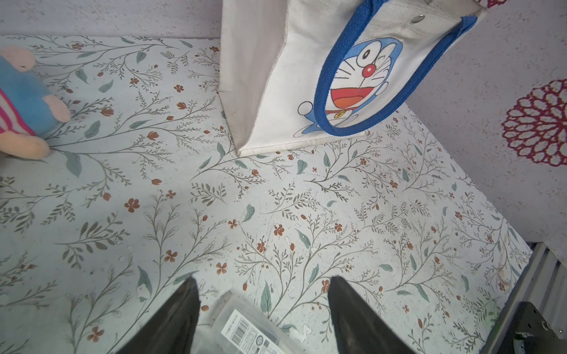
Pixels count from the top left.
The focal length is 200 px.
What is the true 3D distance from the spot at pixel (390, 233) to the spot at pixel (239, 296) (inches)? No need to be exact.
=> 11
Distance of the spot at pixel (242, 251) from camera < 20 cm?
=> No
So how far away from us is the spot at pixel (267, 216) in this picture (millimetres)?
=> 296
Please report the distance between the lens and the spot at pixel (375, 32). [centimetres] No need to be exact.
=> 20
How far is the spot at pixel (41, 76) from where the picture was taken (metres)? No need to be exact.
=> 0.29
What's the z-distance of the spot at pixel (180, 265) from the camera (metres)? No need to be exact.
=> 0.24
